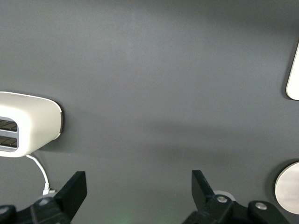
the white toaster at pixel (25, 124) depth value:
42.3 cm
tool-frame planar TCP move to the white toaster at pixel (25, 124):
28.5 cm to the left, 1.6 cm up
